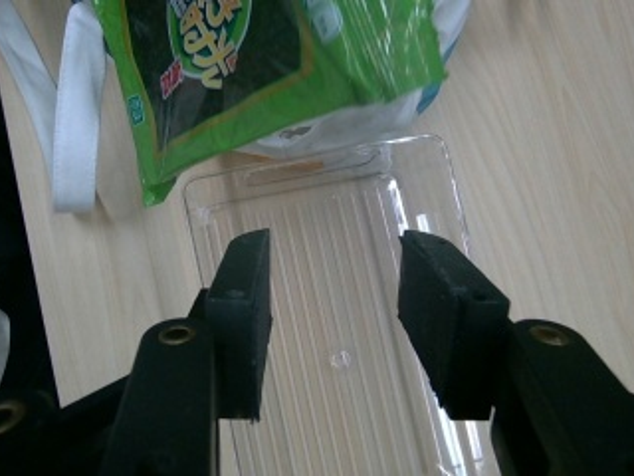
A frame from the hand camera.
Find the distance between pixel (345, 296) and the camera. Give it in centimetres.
About 31.6 centimetres from the camera.
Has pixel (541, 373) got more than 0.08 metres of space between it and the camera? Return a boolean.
False
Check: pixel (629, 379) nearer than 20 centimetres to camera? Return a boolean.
False
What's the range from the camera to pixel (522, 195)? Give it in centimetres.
34.4 centimetres.
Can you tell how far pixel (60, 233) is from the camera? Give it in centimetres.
Maybe 29.4 centimetres.
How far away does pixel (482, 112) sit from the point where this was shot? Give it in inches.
About 13.7 inches.
